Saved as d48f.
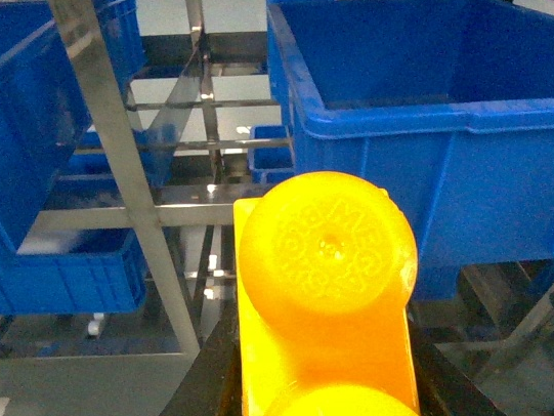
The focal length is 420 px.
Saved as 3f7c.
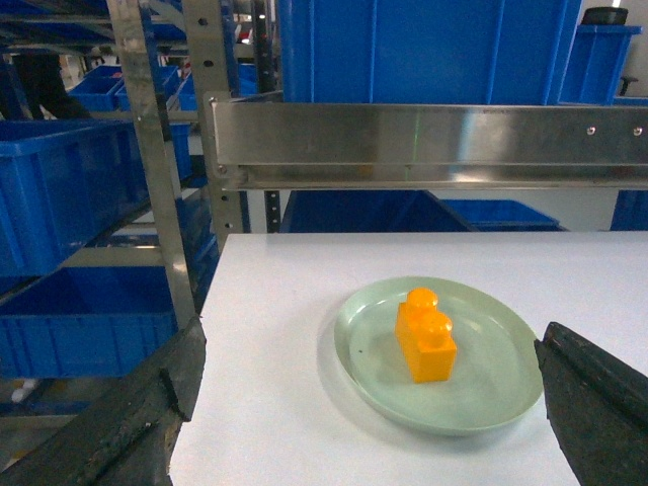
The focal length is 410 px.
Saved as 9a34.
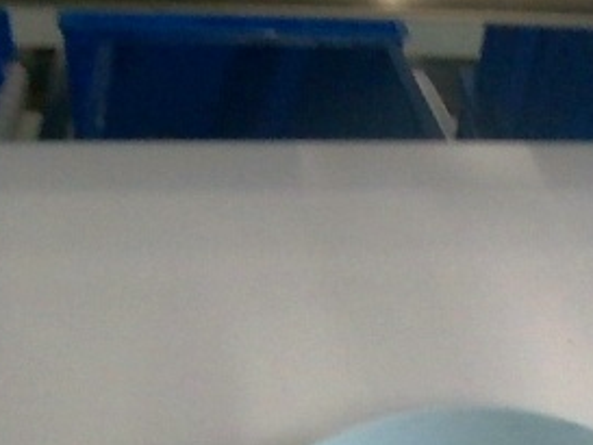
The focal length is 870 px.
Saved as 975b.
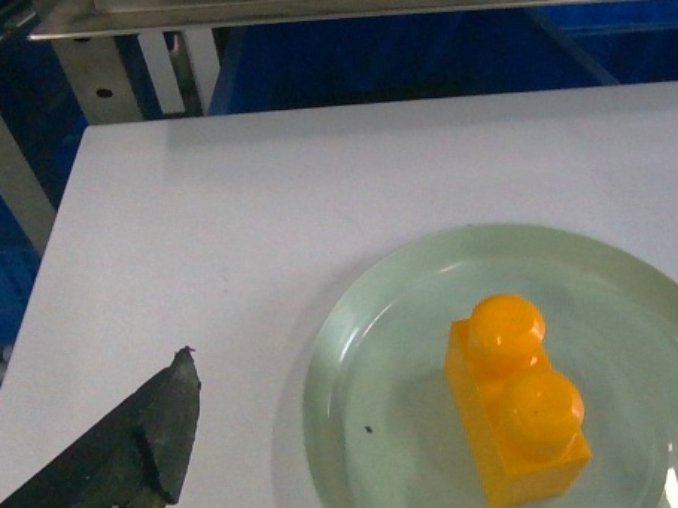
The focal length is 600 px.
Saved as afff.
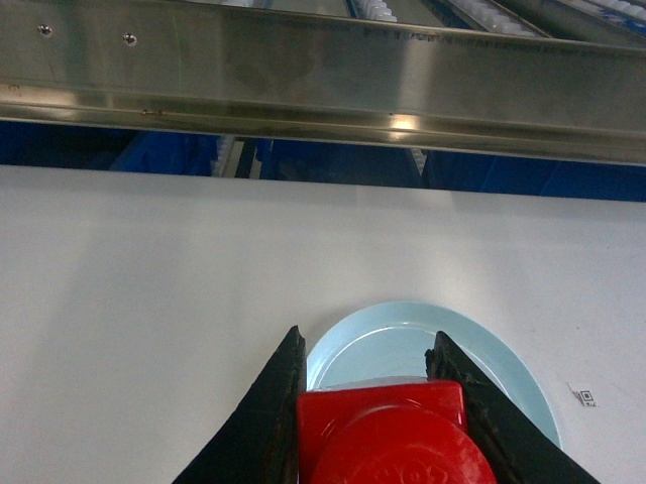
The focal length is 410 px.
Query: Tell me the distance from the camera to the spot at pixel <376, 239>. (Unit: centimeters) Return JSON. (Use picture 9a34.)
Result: {"result_cm": 35.8}
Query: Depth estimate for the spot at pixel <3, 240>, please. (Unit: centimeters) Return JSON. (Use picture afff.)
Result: {"result_cm": 35.7}
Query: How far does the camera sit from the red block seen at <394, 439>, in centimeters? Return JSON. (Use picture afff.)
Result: {"result_cm": 6.5}
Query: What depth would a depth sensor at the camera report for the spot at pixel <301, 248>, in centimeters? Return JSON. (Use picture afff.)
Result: {"result_cm": 38.6}
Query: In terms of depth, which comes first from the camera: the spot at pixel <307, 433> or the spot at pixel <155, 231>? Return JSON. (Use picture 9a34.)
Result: {"result": "spot at pixel <307, 433>"}
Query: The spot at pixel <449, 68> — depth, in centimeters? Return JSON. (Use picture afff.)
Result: {"result_cm": 31.6}
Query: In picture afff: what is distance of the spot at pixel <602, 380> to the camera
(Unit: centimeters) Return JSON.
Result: {"result_cm": 32.9}
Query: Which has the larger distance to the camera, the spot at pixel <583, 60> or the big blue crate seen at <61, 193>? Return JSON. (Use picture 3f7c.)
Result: {"result": "spot at pixel <583, 60>"}
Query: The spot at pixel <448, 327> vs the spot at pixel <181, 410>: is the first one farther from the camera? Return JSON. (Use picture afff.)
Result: {"result": true}
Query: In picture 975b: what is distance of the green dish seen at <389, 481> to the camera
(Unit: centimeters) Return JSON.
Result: {"result_cm": 22.8}
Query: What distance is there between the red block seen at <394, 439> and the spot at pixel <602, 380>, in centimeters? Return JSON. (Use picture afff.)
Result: {"result_cm": 34.7}
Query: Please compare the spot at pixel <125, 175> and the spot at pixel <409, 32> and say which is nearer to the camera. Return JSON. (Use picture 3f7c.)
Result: {"result": "spot at pixel <409, 32>"}
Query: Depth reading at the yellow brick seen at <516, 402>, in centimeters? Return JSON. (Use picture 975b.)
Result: {"result_cm": 18.8}
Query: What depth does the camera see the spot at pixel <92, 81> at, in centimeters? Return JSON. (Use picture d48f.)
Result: {"result_cm": 40.2}
